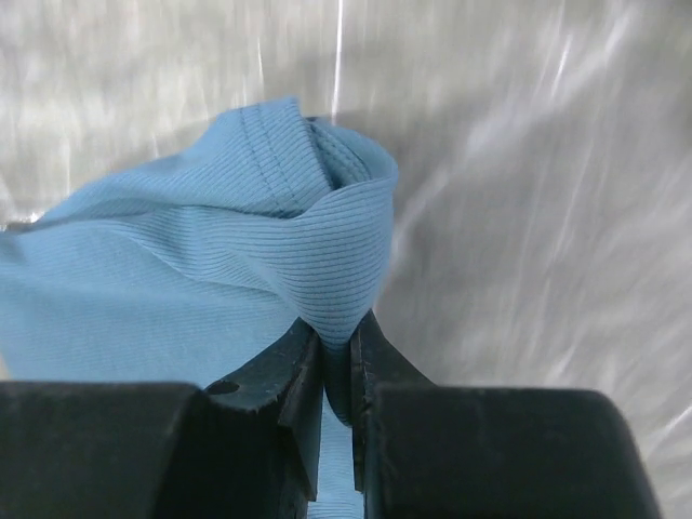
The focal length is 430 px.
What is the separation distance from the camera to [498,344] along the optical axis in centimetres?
20.5

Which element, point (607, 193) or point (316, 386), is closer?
point (316, 386)

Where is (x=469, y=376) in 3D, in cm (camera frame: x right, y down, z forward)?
(5.6, 5.8, 20.7)

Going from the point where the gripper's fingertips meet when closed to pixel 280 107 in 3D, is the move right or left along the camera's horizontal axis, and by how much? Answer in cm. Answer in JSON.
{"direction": "left", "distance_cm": 1.8}

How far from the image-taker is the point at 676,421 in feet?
0.73

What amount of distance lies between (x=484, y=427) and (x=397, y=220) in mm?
162

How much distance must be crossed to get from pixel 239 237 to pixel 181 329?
66 millimetres

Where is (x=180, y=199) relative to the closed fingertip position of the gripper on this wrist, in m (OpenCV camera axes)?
(-0.058, -0.039, 0.003)

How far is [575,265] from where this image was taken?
20.1 centimetres

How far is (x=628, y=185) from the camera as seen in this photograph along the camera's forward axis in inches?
7.71

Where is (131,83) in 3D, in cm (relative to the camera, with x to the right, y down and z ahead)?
(-9.1, -7.1, 17.2)

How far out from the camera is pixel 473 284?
0.20 meters

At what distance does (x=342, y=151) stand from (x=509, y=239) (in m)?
0.10

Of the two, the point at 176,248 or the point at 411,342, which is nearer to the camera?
the point at 176,248

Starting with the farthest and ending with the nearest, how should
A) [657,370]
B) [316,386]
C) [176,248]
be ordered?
[657,370] > [176,248] > [316,386]

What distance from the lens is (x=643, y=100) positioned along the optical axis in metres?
0.19

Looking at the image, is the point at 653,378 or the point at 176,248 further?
the point at 653,378

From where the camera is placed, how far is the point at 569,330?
0.679ft

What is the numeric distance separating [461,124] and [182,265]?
129 millimetres

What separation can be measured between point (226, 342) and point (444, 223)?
0.352 ft

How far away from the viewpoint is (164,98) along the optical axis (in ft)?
0.57

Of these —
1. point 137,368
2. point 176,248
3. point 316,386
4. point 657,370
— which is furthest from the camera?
point 657,370

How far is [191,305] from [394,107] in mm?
118

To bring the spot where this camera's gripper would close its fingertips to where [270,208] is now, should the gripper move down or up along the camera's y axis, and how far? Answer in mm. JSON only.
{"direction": "up", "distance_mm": 34}

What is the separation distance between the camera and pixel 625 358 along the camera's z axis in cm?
21.2

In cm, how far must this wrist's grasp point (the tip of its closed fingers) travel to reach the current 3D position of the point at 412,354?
6.9

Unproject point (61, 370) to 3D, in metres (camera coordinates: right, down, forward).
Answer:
(-0.128, 0.049, 0.183)
